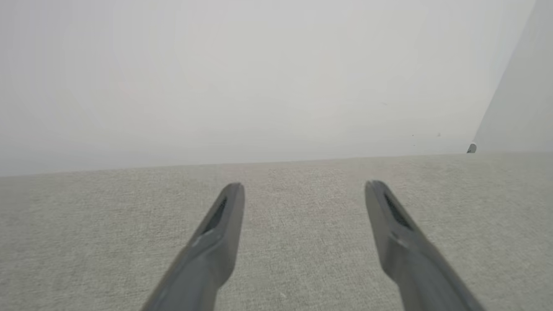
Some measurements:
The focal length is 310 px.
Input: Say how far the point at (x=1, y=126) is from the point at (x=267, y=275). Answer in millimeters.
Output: The distance is about 433 millimeters.
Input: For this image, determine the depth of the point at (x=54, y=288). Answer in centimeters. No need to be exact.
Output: Roughly 21 centimeters from the viewpoint.
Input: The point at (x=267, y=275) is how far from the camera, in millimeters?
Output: The camera is 213 millimeters from the point at (x=267, y=275).
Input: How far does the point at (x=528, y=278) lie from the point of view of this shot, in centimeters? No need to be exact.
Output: Somewhere near 21 centimeters.
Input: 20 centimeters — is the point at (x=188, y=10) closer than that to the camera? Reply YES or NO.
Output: NO
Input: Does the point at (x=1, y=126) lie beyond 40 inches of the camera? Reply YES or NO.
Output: NO
